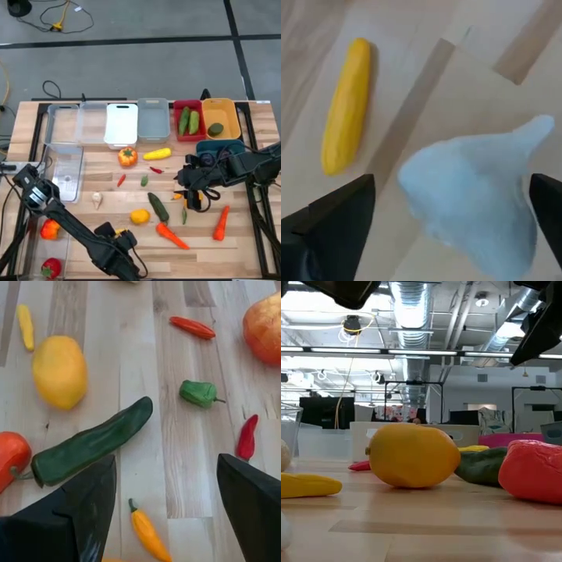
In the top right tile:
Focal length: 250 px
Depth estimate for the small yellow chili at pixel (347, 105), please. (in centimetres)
Roughly 11.7 centimetres
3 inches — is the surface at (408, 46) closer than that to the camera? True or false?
False
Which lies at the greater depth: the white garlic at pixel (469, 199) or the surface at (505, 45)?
The surface at (505, 45)
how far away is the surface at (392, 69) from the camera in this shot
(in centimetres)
Roughly 12.2 centimetres
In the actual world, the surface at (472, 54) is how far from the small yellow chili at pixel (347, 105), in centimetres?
Roughly 6.2 centimetres
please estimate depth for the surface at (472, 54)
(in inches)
Roughly 4.6 inches
